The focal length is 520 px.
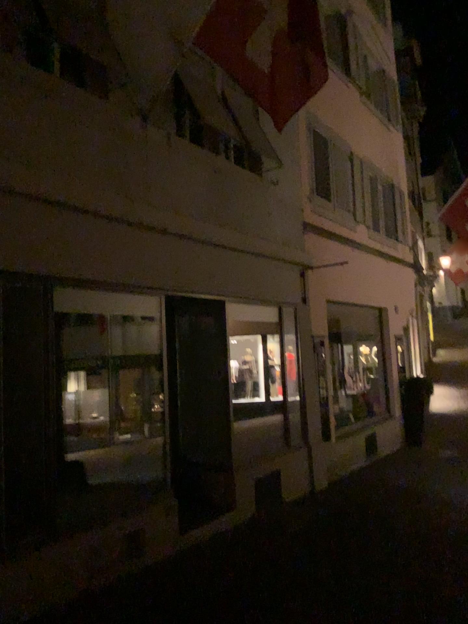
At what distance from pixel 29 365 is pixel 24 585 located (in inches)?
56.4

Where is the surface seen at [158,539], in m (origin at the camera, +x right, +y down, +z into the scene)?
(-0.64, 2.02, 4.49)

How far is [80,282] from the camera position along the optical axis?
409 centimetres

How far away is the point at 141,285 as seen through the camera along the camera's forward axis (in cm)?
462

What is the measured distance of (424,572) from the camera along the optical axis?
425 centimetres

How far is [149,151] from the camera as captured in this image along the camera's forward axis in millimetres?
4891

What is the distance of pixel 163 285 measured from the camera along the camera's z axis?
4.84m

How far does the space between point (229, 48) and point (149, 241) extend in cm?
176

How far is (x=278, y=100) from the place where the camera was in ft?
12.8

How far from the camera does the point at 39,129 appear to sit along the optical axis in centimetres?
382

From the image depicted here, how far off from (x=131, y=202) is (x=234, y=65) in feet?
4.70

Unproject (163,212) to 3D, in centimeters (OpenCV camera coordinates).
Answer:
(-66, -88, 489)

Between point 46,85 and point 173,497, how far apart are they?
3.59 meters

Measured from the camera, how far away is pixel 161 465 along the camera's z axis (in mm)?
4668

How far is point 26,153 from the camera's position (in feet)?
12.1

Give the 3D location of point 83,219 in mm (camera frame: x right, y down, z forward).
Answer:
(-1192, -682, 4121)
